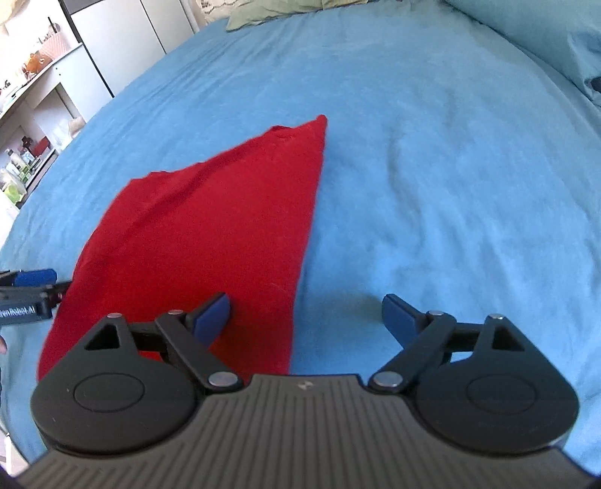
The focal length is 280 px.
| closest to lens, the spot at [545, 257] or the spot at [122, 409] | The spot at [122, 409]. |
| the spot at [446, 43] camera range | 356 mm. |
| the spot at [155, 336] compared to the spot at [339, 123], nearer | The spot at [155, 336]. |
| farther from camera (the spot at [441, 108] vs the spot at [184, 283]) | The spot at [441, 108]. |
